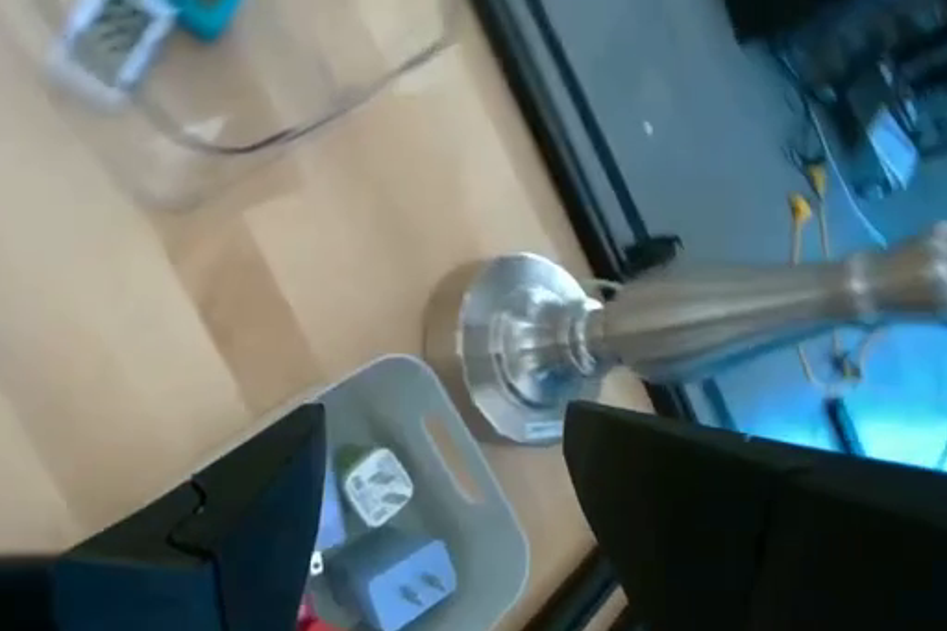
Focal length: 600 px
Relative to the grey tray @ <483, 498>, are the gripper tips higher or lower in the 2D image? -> higher
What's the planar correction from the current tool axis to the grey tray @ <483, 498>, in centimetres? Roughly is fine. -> 3 centimetres right, then 13 centimetres down
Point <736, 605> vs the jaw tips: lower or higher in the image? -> lower
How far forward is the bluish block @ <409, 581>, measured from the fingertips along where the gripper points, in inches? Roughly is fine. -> 5 inches
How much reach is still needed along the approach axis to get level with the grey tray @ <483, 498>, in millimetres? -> 158 millimetres
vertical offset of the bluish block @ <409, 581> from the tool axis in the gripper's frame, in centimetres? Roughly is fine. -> 16 centimetres down
